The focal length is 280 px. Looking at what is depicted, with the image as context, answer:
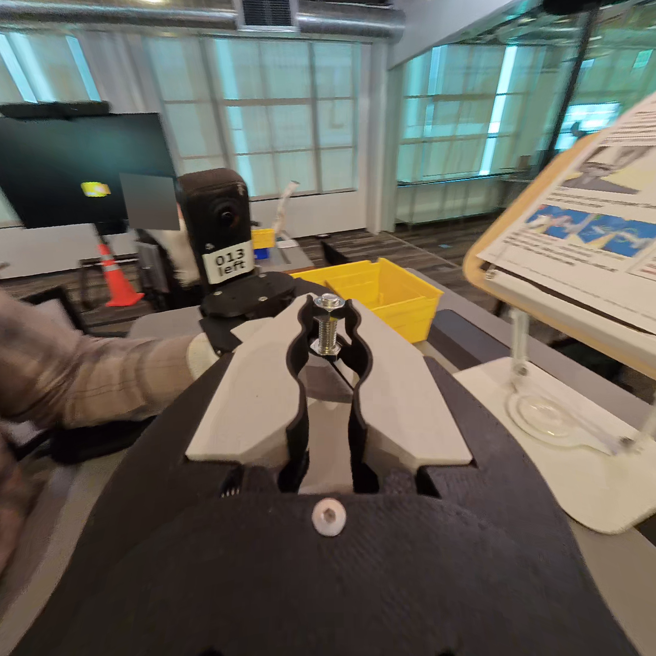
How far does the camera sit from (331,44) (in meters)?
4.121

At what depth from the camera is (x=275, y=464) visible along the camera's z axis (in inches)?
2.76

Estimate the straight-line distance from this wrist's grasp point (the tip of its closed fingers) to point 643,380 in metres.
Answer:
2.745

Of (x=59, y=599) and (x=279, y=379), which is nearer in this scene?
(x=59, y=599)

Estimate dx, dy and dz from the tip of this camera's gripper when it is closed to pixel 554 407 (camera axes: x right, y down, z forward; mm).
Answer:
(297, 119, 208)

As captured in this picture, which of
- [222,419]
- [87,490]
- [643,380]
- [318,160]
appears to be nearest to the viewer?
[222,419]

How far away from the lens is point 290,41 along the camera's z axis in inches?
156.21

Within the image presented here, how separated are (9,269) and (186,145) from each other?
128.18 inches

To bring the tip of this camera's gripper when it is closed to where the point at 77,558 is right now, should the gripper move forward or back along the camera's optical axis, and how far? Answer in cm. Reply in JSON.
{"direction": "back", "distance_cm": 10.5}

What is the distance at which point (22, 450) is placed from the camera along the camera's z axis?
384 mm

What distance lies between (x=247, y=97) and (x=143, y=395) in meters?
5.309

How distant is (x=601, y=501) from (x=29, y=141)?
4382 mm

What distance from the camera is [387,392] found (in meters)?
0.080

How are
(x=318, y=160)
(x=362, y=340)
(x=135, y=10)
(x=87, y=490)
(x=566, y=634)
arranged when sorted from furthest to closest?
(x=318, y=160)
(x=135, y=10)
(x=87, y=490)
(x=362, y=340)
(x=566, y=634)

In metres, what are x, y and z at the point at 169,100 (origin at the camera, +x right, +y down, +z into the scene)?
(-2.239, -3.218, 3.901)

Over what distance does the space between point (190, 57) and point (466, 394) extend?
5530mm

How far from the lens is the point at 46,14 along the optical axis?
107.96 inches

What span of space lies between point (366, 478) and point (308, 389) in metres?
0.216

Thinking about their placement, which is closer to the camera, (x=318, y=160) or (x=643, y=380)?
(x=643, y=380)

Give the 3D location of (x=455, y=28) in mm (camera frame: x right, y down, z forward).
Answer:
(1370, -3206, 2946)

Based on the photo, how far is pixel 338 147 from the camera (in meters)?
4.852

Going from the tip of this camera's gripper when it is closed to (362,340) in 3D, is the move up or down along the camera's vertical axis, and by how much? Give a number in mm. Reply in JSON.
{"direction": "down", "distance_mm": 19}

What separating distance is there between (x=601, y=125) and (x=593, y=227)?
6.133 m

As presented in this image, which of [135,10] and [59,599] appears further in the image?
[135,10]

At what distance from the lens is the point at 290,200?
4.971 meters

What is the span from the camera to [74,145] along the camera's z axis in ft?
9.011

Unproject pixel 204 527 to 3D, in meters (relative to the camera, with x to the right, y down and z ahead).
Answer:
(-0.022, 0.035, 0.048)
